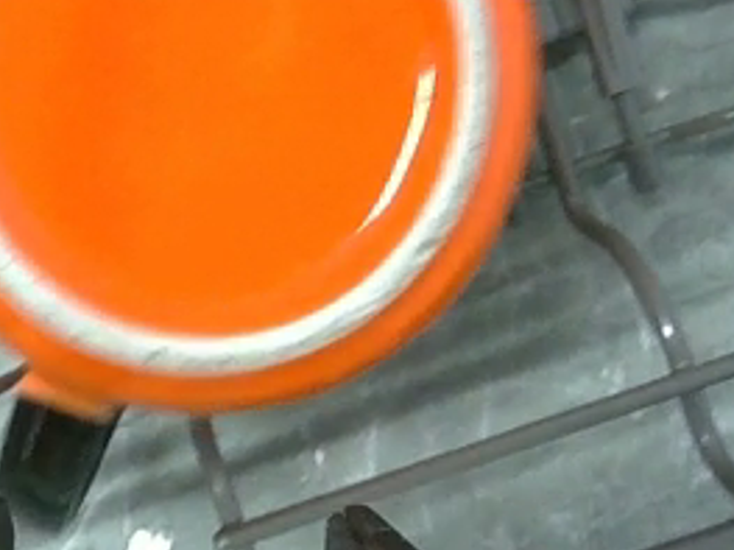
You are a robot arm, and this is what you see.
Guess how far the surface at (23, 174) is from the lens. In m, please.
around 0.129 m
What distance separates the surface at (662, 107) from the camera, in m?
around 0.241 m
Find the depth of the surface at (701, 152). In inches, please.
around 9.6 in
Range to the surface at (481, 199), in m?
around 0.132 m
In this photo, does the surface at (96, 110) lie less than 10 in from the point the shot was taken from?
yes
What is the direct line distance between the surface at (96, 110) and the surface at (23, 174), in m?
around 0.012 m
